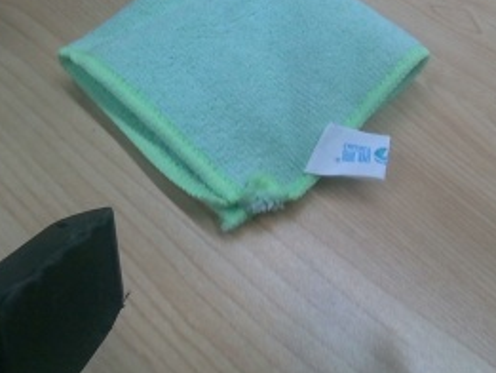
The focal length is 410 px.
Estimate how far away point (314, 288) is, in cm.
15.6
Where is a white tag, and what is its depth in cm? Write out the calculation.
Position in the image: (352, 151)
Edges: (316, 147), (387, 161)
Size in the image = √((387 − 316)² + (161 − 147)²) = 72 px
True size ≈ 2.8 cm
Distance from the camera = focal length × true size ÷ size in the image = 410 × 2.8 ÷ 72 = 15.9 cm
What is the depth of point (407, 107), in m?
0.197
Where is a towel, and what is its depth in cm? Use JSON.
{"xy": [246, 58], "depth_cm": 18.0}
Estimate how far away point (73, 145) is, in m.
0.185
